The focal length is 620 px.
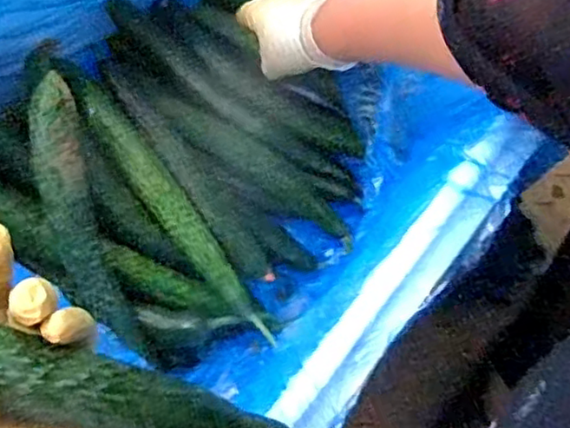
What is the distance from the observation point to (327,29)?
444 mm

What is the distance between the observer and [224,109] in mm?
577

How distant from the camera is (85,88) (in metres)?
0.52

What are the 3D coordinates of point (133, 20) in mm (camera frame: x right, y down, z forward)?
(-156, -196, 590)

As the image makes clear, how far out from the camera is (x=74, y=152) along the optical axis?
44.9cm

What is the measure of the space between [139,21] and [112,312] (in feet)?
0.98

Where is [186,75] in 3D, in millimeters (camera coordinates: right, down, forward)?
(-99, -137, 587)

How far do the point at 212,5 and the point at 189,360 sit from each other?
35.5cm

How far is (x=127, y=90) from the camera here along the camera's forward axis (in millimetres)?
543

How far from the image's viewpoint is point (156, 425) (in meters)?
0.26

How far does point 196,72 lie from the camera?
59.3 centimetres

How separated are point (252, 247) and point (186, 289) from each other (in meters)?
0.06

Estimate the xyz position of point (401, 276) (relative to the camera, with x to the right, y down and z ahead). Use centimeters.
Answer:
(6.0, 3.2, 34.8)

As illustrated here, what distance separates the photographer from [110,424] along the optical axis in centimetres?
25.5

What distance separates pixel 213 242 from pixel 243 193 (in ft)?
0.21

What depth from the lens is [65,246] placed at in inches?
17.77
